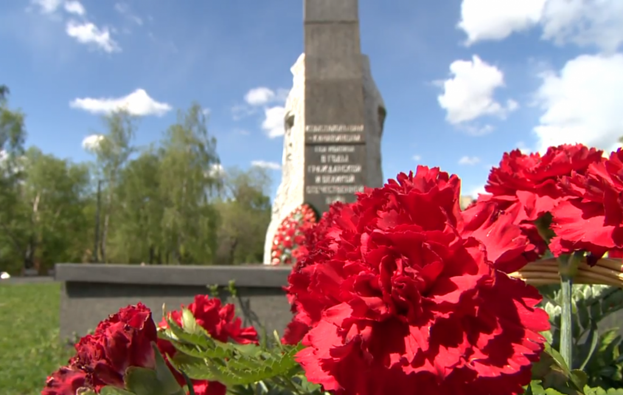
the dark red carnation at (117, 346) distance from the green flower stem at (567, 305): 18 centimeters
camera depth of pixel (351, 319): 23 centimeters
range to the dark red carnation at (117, 346): 25 centimeters
the green flower stem at (567, 305) camera depth: 26 centimeters
camera depth of pixel (445, 208): 24 centimeters
pixel (357, 291) range from camera: 23 centimeters
